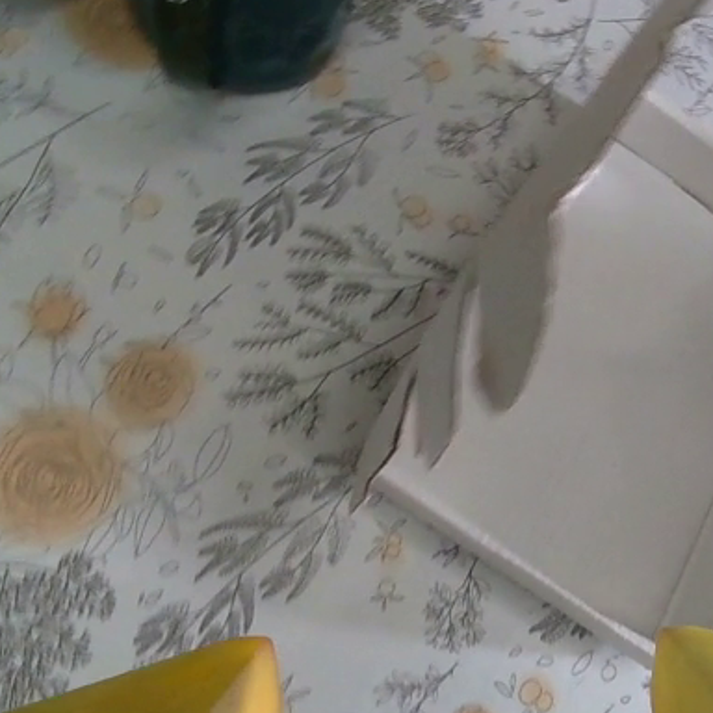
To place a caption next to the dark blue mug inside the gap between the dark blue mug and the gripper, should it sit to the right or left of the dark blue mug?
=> right
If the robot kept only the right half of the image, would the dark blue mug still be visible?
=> no
